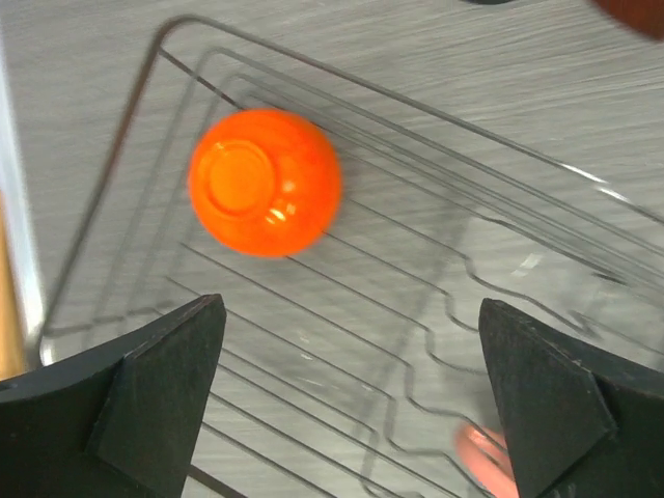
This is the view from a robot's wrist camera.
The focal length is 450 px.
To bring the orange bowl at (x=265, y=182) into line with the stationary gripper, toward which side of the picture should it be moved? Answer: Right
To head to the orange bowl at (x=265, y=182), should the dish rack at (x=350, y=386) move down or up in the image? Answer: Up
